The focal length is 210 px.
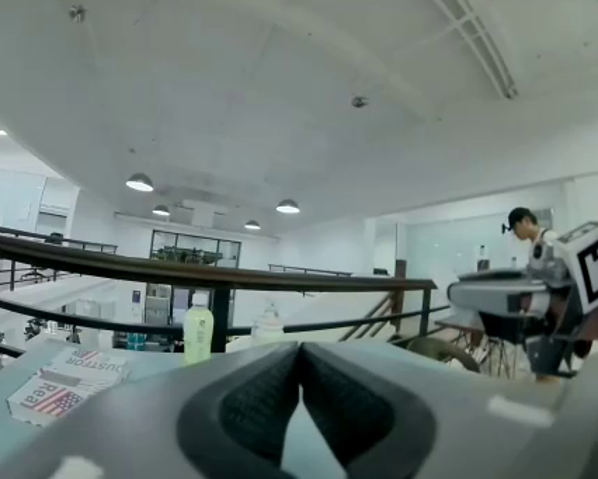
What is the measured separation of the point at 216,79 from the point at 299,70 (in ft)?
4.097

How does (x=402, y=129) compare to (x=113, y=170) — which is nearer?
(x=402, y=129)

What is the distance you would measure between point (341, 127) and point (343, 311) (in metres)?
3.224

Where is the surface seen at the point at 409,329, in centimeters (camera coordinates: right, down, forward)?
(202.3, 165.6, 349.9)

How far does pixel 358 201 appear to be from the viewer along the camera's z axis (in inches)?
173.30

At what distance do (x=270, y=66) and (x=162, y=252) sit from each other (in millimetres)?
5889

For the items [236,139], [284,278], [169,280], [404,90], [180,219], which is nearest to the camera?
[169,280]

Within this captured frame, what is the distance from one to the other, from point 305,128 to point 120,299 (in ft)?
25.839

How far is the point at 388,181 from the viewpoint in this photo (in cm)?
379.6

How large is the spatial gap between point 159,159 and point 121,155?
95.9cm

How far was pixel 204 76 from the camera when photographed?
8.322 ft

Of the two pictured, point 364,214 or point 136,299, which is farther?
point 136,299

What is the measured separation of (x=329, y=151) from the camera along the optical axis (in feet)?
14.570

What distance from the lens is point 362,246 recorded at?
14.919 ft

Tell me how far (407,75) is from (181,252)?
6.969 m

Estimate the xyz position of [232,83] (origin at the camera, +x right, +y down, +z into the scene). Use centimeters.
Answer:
(-101.3, -238.2, 272.8)

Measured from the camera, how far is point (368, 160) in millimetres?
4170

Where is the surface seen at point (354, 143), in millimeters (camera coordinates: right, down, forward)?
(1156, -1987, 4126)

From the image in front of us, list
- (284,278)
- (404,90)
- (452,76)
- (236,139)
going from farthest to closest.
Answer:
(236,139), (404,90), (452,76), (284,278)

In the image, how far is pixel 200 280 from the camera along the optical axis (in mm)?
666

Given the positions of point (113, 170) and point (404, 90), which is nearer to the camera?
point (404, 90)

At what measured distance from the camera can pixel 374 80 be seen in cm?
250.7

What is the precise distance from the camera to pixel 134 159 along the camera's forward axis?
435.9 centimetres
